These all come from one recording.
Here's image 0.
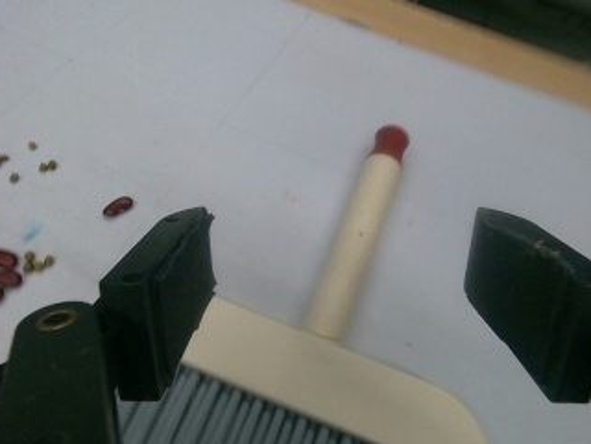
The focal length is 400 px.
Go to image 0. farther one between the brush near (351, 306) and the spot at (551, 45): spot at (551, 45)
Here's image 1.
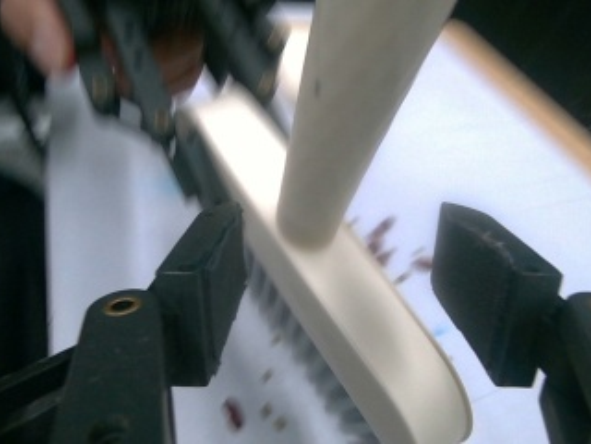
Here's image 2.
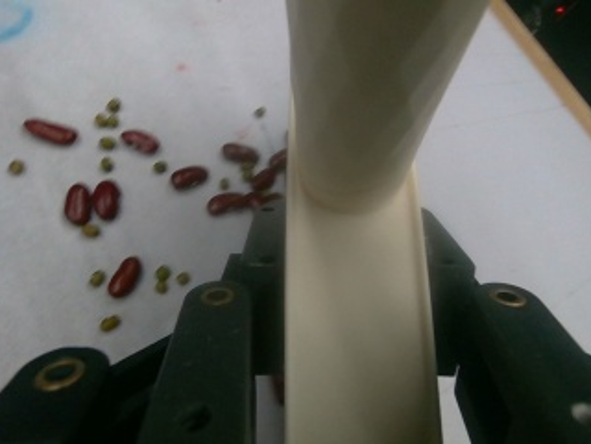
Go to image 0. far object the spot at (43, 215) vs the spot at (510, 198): spot at (510, 198)
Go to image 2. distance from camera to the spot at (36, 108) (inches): 6
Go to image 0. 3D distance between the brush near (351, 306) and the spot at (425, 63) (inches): 9
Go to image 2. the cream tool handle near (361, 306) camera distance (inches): 3
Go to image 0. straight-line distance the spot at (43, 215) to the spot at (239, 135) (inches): 5
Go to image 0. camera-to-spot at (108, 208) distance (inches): 9
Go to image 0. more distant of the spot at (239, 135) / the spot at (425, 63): spot at (425, 63)
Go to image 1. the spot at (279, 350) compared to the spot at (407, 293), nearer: spot at (279, 350)
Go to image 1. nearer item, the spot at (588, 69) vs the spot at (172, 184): spot at (172, 184)
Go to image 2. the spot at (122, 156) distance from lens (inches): 6
